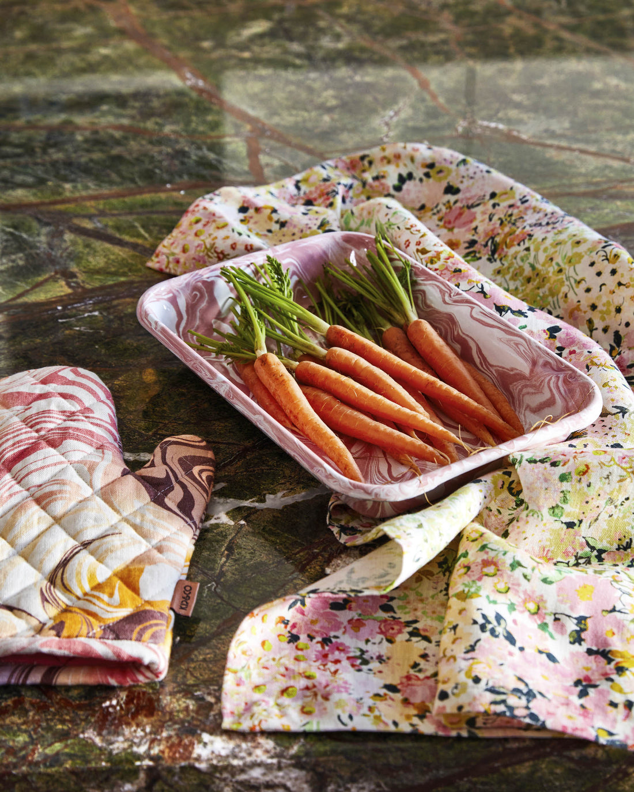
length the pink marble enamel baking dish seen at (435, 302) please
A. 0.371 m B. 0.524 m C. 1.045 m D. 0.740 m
A
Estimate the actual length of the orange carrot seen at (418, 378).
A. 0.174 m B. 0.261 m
A
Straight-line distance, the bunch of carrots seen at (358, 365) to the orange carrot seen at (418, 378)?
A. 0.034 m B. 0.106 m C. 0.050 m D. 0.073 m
C
